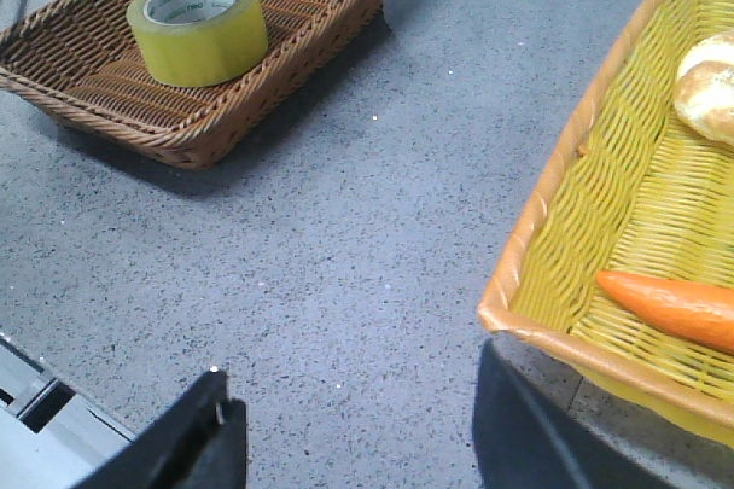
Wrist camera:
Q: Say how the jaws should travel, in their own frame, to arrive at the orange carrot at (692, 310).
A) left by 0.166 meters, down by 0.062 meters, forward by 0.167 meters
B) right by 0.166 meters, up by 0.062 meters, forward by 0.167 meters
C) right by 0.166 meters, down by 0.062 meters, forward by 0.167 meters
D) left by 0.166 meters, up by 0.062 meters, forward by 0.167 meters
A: C
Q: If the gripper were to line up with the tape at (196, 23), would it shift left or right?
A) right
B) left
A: B
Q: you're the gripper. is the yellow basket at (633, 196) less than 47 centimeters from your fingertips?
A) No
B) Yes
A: B
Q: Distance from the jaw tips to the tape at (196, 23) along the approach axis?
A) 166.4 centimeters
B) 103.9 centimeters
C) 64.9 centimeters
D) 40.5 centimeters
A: D
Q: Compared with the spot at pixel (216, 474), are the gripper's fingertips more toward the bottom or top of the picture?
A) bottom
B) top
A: B
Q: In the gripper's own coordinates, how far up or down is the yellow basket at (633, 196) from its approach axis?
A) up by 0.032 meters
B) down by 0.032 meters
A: B
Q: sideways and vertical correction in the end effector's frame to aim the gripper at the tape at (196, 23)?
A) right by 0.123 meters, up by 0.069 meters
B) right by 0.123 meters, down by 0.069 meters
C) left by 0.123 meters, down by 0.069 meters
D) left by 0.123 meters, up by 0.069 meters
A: D
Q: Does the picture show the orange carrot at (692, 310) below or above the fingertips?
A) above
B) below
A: A
